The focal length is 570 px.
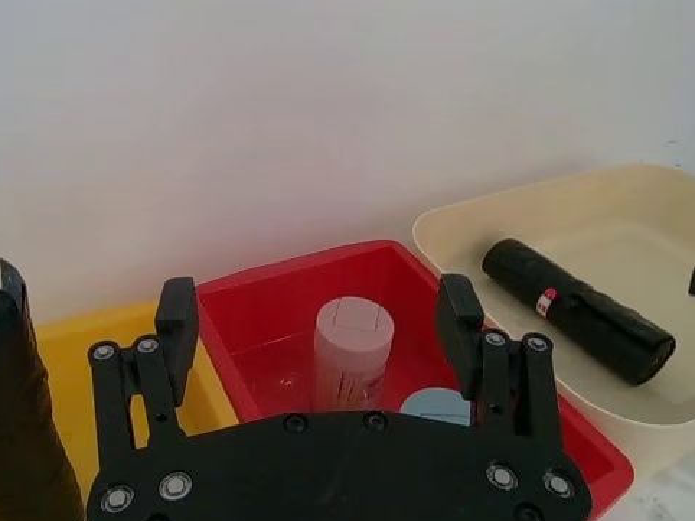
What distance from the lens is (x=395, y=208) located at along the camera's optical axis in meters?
0.509

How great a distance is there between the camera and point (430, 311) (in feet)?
1.374

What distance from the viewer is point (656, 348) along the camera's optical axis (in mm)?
416

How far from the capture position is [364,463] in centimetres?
11.2

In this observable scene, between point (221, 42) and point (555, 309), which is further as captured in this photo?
point (555, 309)

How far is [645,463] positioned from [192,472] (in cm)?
34.6

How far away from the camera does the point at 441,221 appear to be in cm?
48.1

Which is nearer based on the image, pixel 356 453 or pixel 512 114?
pixel 356 453

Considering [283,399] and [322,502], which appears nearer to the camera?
[322,502]

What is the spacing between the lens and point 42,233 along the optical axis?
35.9 cm

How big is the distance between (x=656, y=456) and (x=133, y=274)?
36.9cm

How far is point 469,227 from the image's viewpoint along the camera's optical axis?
50.5 centimetres

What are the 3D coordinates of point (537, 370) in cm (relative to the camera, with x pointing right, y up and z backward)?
(4.9, -2.8, -15.0)

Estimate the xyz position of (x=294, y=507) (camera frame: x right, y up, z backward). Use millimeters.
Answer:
(-10, -44, -104)

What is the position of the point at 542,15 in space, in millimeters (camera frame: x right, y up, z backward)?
(162, 204, -468)

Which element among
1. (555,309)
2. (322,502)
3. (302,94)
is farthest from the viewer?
(555,309)

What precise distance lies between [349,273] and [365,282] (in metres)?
0.018

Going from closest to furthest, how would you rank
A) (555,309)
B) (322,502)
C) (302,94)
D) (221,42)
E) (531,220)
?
(322,502) → (221,42) → (302,94) → (555,309) → (531,220)

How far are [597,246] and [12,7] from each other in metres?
0.544

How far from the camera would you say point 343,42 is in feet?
1.284

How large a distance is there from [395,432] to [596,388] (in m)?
0.372

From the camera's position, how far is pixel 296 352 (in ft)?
1.440

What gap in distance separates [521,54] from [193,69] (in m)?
0.283
